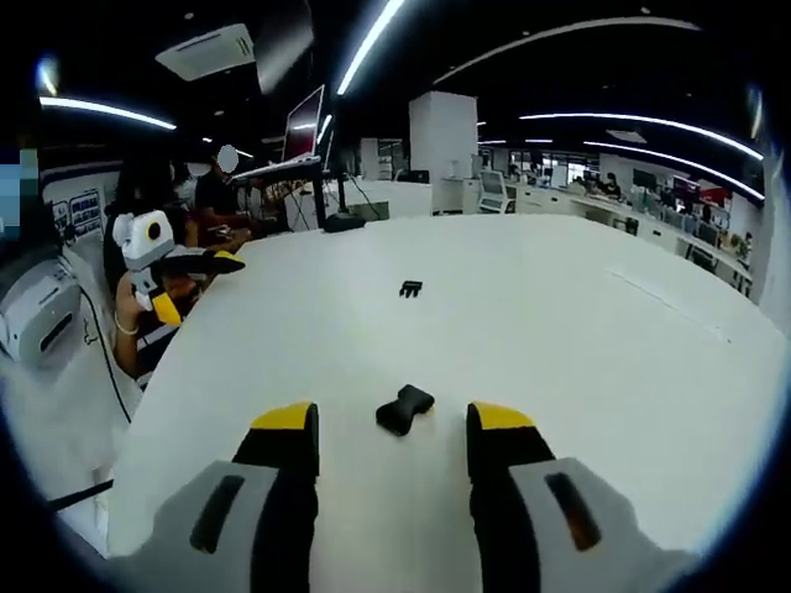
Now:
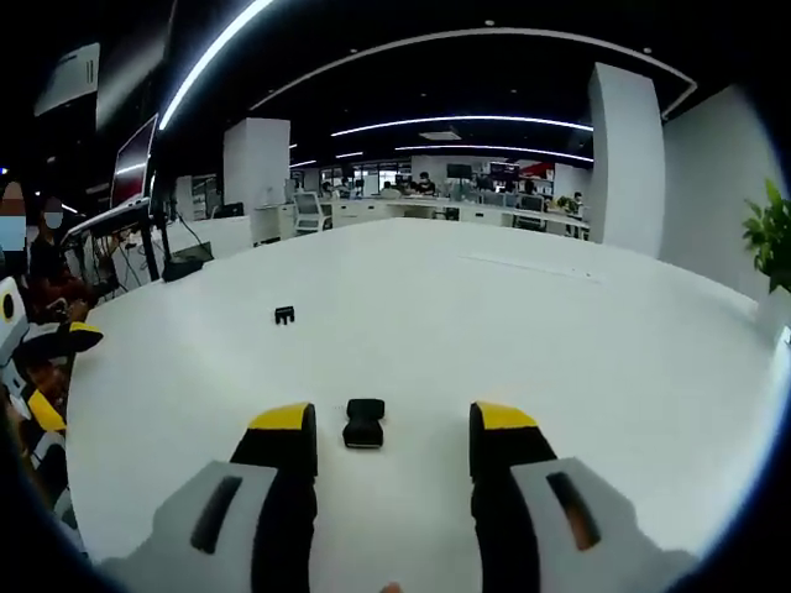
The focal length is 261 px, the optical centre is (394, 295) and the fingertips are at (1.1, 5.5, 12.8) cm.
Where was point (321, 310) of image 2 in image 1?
[447, 292]
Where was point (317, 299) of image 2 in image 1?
[449, 281]
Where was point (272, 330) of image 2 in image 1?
[394, 299]
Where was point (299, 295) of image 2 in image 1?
[435, 273]
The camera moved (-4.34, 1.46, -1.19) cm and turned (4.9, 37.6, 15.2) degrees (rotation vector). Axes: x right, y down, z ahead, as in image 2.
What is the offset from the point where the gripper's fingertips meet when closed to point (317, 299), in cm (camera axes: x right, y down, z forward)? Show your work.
Match in image 1: (449, 281)
Lens distortion: too large to triangulate
Estimated depth ≈ 28.4 cm
Right of the camera ≈ -8.8 cm
Down from the camera ≈ 0.5 cm
Offset = (right, down, depth) - fingertips = (-8.8, 0.5, 28.4) - (1.1, 5.5, 12.8) = (-9.9, -5.0, 15.6) cm
Between the fingers? no
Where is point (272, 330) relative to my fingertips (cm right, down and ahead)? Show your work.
Match in image 1: (394, 299)
Lens distortion: too large to triangulate
Estimated depth ≈ 21.9 cm
Right of the camera ≈ -11.2 cm
Down from the camera ≈ 3.2 cm
Offset = (right, down, depth) - fingertips = (-11.2, 3.2, 21.9) - (1.1, 5.5, 12.8) = (-12.3, -2.3, 9.1) cm
Between the fingers? no
